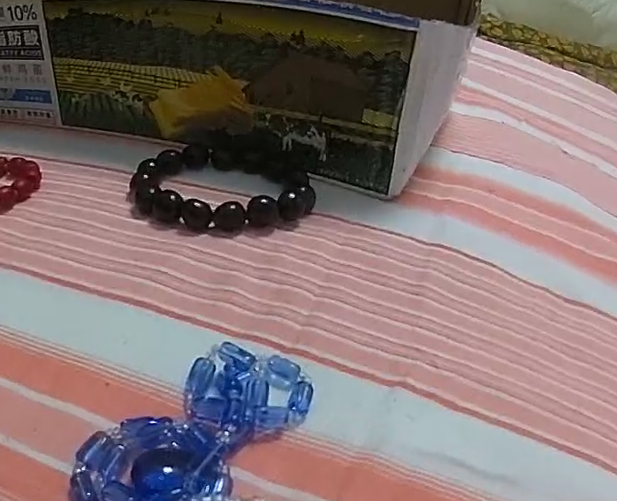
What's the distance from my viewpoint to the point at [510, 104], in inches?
~16.9 in.
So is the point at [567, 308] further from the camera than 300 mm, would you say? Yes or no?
No.
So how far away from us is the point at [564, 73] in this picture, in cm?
~63.4 cm.
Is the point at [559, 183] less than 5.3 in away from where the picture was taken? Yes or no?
No.
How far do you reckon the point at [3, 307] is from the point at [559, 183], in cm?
~30.2 cm.
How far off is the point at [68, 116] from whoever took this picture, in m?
~0.282 m.
